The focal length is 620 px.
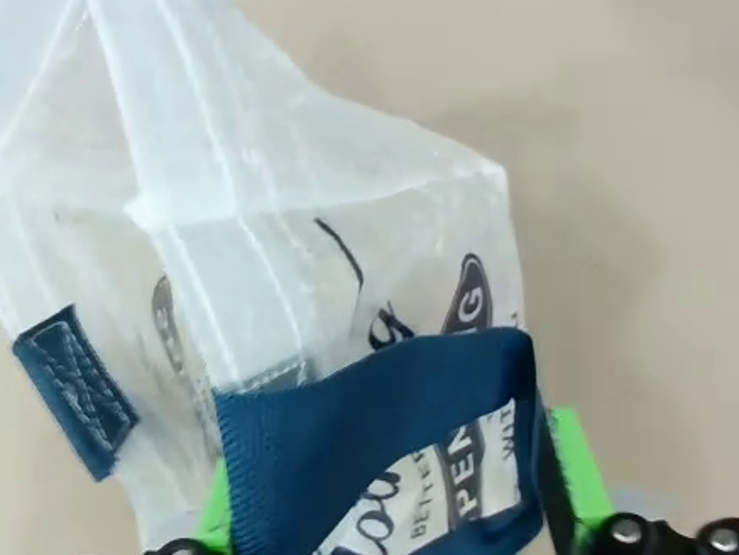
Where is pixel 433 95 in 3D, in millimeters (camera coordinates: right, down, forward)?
(44, -123, 406)

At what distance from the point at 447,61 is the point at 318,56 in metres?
0.096

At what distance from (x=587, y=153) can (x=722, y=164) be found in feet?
0.289

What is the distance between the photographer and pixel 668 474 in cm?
35.0

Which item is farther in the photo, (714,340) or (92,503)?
(92,503)

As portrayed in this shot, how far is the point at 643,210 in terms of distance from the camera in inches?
14.01

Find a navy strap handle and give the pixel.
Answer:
(364, 417)

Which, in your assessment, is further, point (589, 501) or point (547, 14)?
point (547, 14)

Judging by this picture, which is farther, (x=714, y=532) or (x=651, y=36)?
(x=651, y=36)

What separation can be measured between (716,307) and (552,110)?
16.0 cm

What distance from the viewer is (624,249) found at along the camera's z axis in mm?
360

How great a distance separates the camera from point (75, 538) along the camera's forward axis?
51.7 centimetres

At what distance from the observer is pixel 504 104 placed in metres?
0.387

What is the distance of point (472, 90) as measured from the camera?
0.395 metres

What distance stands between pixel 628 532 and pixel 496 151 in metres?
0.326

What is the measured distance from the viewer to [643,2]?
1.148 feet

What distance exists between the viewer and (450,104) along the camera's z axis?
0.402 meters

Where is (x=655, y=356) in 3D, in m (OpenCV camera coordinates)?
(0.178, 0.047, 0.354)
